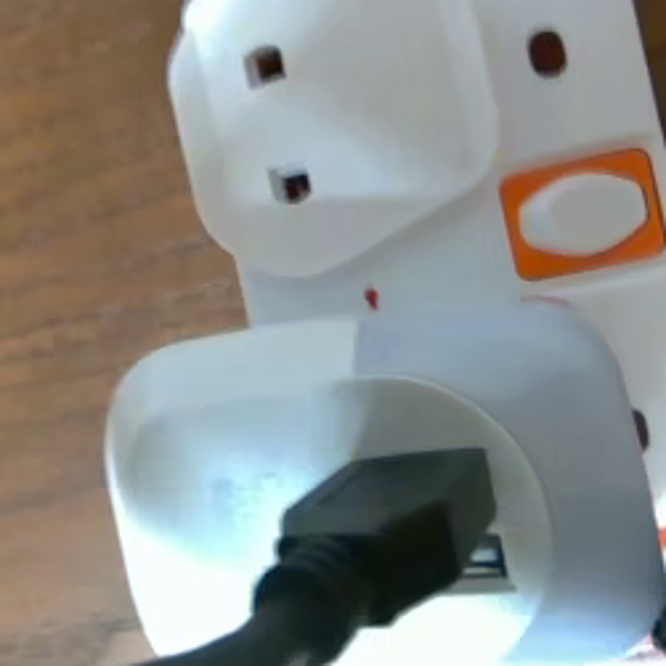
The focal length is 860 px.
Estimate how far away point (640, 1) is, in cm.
13.6
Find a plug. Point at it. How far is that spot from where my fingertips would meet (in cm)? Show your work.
Where the fingertips would meet: at (213, 599), depth ~ 9.5 cm
Plug: at (338, 115), depth ~ 12.7 cm
Forward = object depth - fingertip depth = 12.7 - 9.5 = 3.2 cm
Right of the fingertips ~ 1.8 cm
Down from the fingertips ~ -6.0 cm
Total distance = sqrt(forward**2 + right**2 + down**2) = sqrt(3.2**2 + 1.8**2 + (-6.0)**2) = 7.0 cm
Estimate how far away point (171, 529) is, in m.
0.110
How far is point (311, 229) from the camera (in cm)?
13.0
